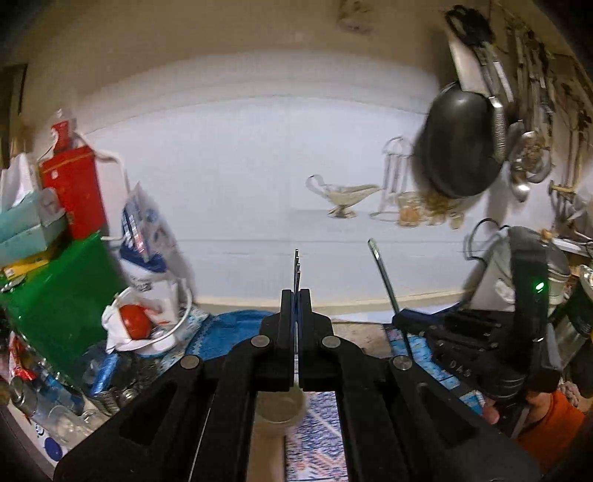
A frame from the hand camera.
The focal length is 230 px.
<question>Estimate the camera's range to the tomato seen at (x=135, y=322). Give it in inches. Use a full sentence.</question>
<answer>Seen from the camera, the tomato seen at (x=135, y=322) lies at a depth of 12.6 inches.</answer>
<question>Camera distance of point (x=459, y=375) (inches)? Use a full sentence.</question>
<answer>Point (x=459, y=375) appears at a camera distance of 4.2 inches.</answer>
<question>What is the direct line distance between the black pan seen at (x=460, y=145) and point (x=288, y=268) (inches)? Use a full sentence.</question>
<answer>The black pan seen at (x=460, y=145) and point (x=288, y=268) sit about 16.1 inches from each other.</answer>
<question>Out of the black pan seen at (x=460, y=145) and point (x=318, y=351), which one is the farther away? Use a full sentence.</question>
<answer>Looking at the black pan seen at (x=460, y=145) and point (x=318, y=351), the one further back is the black pan seen at (x=460, y=145).</answer>
<question>What's the depth of point (x=288, y=268) in this frame (inches)? Use a full sentence.</question>
<answer>The distance between the lens and point (x=288, y=268) is 18.6 inches.</answer>
<question>As seen in the photo, which lies farther from the camera: point (x=132, y=344) or point (x=425, y=217)? Use a full sentence.</question>
<answer>Seen from the camera, of point (x=132, y=344) and point (x=425, y=217) the further one is point (x=425, y=217).</answer>
<question>What's the distance to point (x=174, y=225) from the camera position (inches)? Use a full sentence.</question>
<answer>The camera is separated from point (x=174, y=225) by 16.4 inches.</answer>
